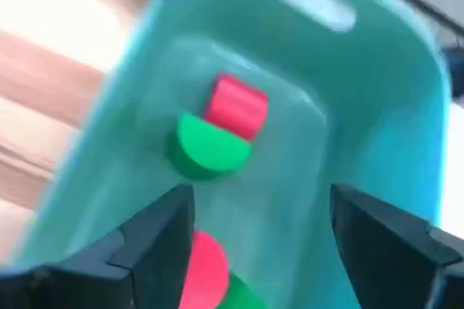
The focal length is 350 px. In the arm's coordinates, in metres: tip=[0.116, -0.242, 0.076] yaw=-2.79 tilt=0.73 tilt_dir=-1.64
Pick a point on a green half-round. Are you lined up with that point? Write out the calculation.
Green half-round: at (209, 147)
Going straight down, the gripper lands at: (197, 216)
Gap right in the picture ≈ 0.000 m
Gap up in the picture ≈ 0.032 m
Picture right, in the arm's axes = (cos(yaw), sin(yaw)) = (cos(-2.79), sin(-2.79)) = (-0.939, -0.344)
Picture up, in the arm's axes = (-sin(yaw), cos(yaw)) = (0.344, -0.939)
Move = gap right × picture right + gap up × picture up = 0.000 × (-0.939, -0.344) + 0.032 × (0.344, -0.939) = (0.011, -0.030) m
Target = tip + move = (0.116, -0.242) + (0.011, -0.030) = (0.127, -0.272) m
Length of the move = √(0.011² + (-0.030)²) = 0.032 m
Lined up (within 0.02 m)? 0.032 ≥ 0.02, so no
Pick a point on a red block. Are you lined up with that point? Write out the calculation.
Red block: at (235, 104)
Going straight down, the gripper lands at: (197, 216)
Gap right in the picture ≈ 0.014 m
Gap up in the picture ≈ 0.058 m
Picture right, in the arm's axes = (cos(yaw), sin(yaw)) = (cos(-2.79), sin(-2.79)) = (-0.939, -0.344)
Picture up, in the arm's axes = (-sin(yaw), cos(yaw)) = (0.344, -0.939)
Move = gap right × picture right + gap up × picture up = 0.014 × (-0.939, -0.344) + 0.058 × (0.344, -0.939) = (0.007, -0.059) m
Target = tip + move = (0.116, -0.242) + (0.007, -0.059) = (0.123, -0.301) m
Length of the move = √(0.007² + (-0.059)²) = 0.059 m
Lined up (within 0.02 m)? 0.059 ≥ 0.02, so no
